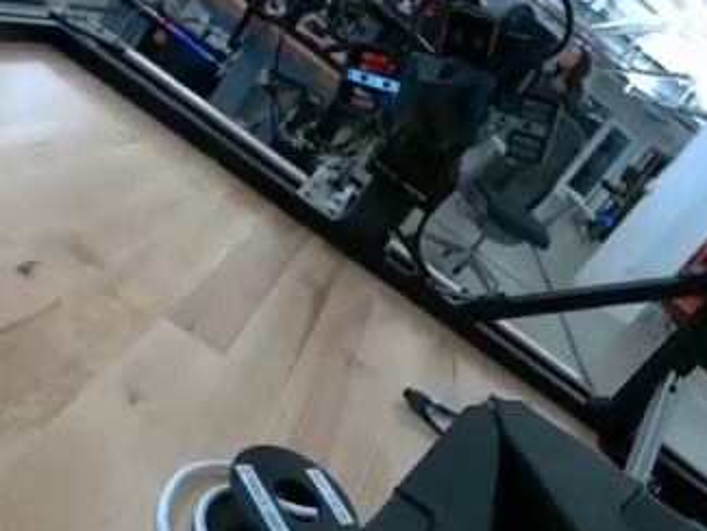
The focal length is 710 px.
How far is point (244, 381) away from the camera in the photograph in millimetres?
438

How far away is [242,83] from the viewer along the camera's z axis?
7.648 ft

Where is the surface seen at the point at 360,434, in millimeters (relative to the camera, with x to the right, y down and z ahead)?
(5, 112, 464)

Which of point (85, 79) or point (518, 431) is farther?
point (85, 79)

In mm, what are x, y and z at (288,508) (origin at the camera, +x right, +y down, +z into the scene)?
(-28, 107, 309)

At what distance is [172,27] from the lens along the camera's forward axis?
7.948ft

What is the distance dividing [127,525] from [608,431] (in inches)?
23.55

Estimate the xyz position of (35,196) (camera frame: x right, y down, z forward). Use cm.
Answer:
(-20.7, -4.4, 48.7)

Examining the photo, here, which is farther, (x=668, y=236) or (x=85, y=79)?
(x=668, y=236)

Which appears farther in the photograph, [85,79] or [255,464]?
[85,79]

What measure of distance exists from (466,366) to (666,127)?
4.469 metres

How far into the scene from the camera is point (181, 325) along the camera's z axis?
1.490 ft

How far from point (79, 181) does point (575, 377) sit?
568 mm

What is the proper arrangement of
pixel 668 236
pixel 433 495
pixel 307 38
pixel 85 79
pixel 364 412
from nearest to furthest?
1. pixel 433 495
2. pixel 364 412
3. pixel 85 79
4. pixel 307 38
5. pixel 668 236

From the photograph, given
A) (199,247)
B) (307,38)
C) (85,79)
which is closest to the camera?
(199,247)

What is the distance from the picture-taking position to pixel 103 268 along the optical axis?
1.502 ft

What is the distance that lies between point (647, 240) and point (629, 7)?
177.8cm

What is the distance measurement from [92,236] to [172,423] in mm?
171

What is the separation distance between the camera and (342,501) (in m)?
0.335

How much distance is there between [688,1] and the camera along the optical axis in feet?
15.527

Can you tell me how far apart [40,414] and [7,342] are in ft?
0.160

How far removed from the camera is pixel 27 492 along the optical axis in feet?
0.932

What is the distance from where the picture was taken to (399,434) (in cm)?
49.4
